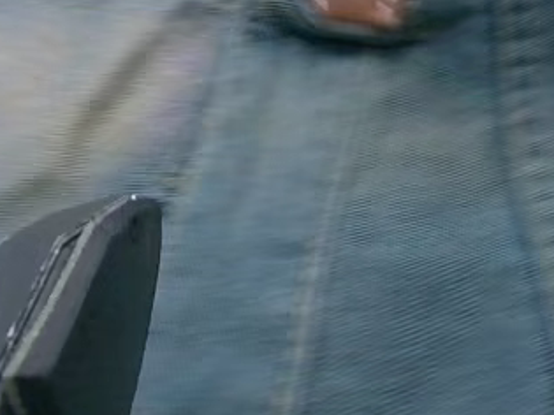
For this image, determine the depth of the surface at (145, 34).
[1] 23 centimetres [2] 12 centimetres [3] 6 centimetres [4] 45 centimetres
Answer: 1
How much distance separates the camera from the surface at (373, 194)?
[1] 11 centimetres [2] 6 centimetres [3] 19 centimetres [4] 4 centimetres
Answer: 3
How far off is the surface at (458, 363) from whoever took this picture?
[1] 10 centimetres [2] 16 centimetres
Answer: 2
